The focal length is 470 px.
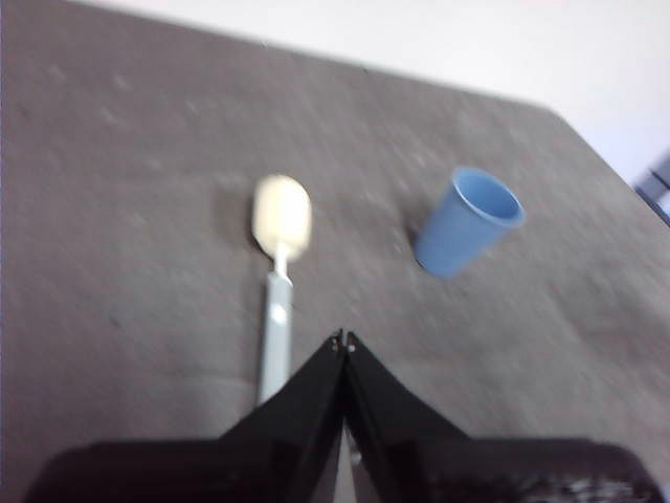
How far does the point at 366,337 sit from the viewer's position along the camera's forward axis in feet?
1.448

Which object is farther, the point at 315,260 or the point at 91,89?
the point at 91,89

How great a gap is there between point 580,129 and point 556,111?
0.122 metres

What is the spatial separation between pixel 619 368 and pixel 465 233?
271mm

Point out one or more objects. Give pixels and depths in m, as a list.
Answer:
- cup (468,220): 0.471 m
- brush (280,275): 0.427 m

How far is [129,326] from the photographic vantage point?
357 millimetres

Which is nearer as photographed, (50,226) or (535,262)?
(50,226)

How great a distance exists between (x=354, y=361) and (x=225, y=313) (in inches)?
12.08

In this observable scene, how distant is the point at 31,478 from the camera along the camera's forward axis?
27.0 cm

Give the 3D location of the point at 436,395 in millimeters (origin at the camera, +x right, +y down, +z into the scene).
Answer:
(84, 129, 429)

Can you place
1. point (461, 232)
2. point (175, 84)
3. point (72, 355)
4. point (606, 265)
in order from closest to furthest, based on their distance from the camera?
1. point (72, 355)
2. point (461, 232)
3. point (175, 84)
4. point (606, 265)

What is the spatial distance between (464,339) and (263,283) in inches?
8.48

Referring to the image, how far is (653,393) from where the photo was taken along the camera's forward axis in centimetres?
56.1

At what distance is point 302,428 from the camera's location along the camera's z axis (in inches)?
3.22

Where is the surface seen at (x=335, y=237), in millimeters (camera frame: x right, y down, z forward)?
(-8, -16, 523)

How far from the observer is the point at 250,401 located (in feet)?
1.164

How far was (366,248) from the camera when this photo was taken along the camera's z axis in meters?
0.530

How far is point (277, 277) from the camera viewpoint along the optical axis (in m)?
0.424
